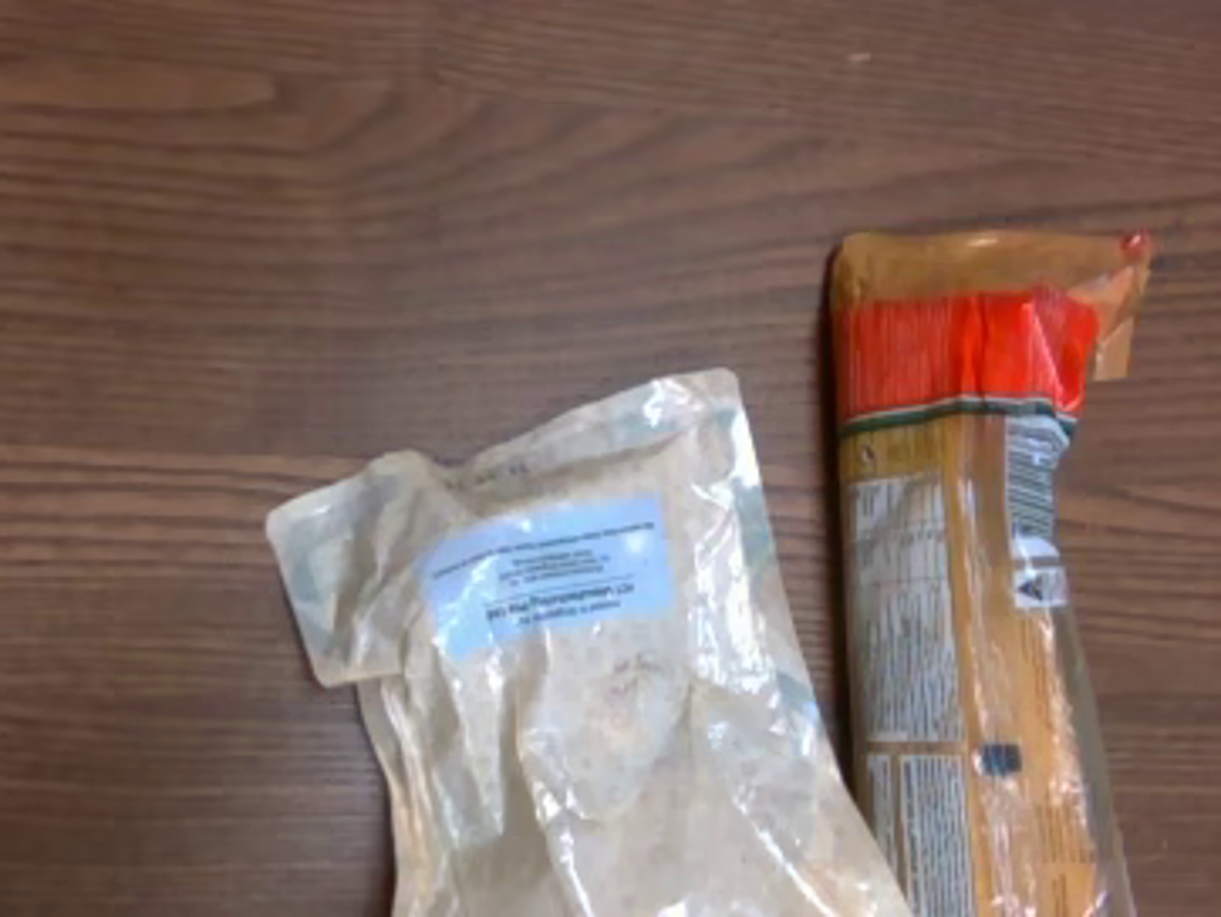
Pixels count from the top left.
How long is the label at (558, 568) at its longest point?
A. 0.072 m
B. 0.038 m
A
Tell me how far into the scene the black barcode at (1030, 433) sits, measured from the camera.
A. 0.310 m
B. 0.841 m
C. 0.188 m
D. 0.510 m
A
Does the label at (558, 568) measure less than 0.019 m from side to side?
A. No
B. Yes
A
